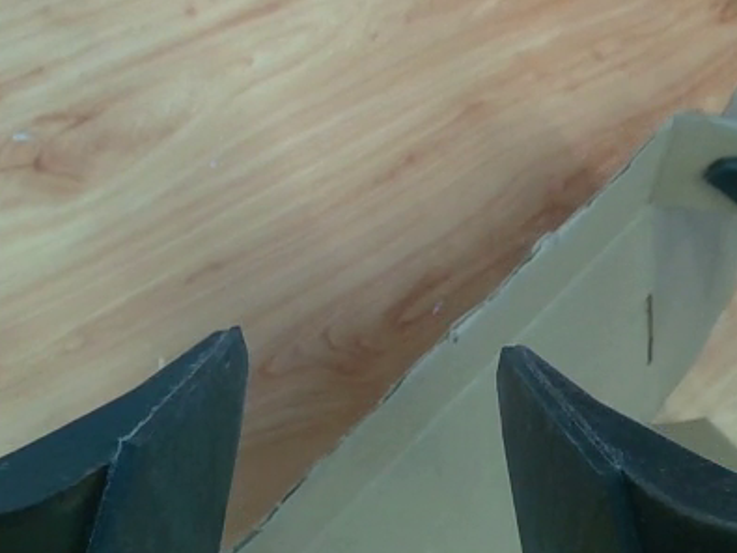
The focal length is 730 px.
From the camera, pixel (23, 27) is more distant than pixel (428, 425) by 20.2 centimeters.
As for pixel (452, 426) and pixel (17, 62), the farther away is pixel (17, 62).
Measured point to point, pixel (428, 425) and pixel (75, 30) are 36.0 centimeters apart.
